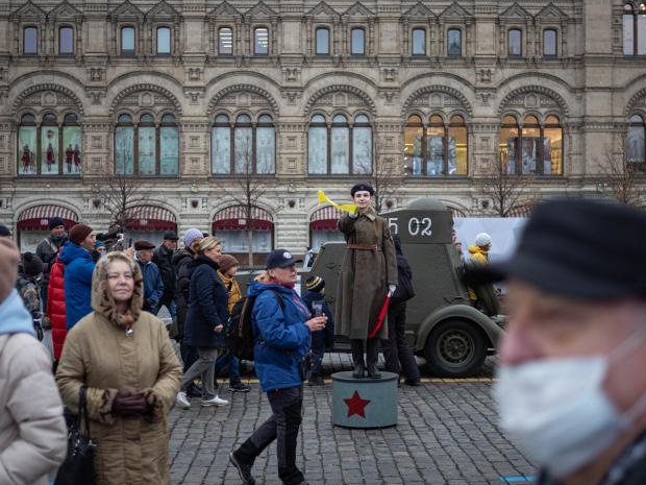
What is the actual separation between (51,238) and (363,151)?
25565mm

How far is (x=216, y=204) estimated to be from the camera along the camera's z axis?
123ft

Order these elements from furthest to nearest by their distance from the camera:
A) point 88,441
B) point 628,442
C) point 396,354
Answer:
point 396,354 → point 88,441 → point 628,442

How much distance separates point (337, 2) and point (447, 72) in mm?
5819

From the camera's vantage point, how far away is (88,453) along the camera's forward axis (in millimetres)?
4213

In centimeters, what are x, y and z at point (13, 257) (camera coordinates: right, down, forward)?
(-129, 6, 355)

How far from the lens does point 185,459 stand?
788 centimetres

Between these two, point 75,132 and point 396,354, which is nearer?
point 396,354

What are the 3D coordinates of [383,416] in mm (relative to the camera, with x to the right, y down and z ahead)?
(643, 1834, 9008)

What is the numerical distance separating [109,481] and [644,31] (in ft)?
127

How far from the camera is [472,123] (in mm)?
37850

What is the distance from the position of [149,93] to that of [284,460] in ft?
108

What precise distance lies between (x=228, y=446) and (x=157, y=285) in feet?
13.3

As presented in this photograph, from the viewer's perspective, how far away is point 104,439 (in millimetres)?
4321

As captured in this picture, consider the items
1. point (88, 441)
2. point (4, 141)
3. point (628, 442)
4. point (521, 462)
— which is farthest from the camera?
point (4, 141)

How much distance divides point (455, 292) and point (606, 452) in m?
11.1

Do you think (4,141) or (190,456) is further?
(4,141)

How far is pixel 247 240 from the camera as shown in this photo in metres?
37.6

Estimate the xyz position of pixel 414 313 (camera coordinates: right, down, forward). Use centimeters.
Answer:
(134, 104, 1252)

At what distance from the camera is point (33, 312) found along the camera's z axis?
35.4ft

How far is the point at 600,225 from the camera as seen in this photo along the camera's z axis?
1.43 meters

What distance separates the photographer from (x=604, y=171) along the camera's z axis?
37038 millimetres
